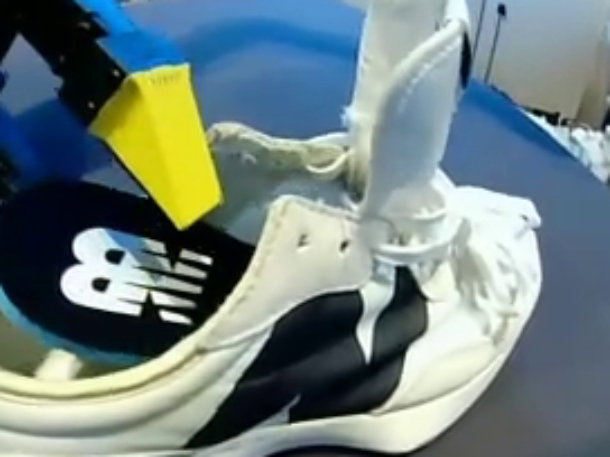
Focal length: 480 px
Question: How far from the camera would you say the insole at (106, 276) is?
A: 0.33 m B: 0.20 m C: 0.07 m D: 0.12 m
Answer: D

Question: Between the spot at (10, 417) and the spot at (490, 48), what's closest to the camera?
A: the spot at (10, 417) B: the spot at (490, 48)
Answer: A

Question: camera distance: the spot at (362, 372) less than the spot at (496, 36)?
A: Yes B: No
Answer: A

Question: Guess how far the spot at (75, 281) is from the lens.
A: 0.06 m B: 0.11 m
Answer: B

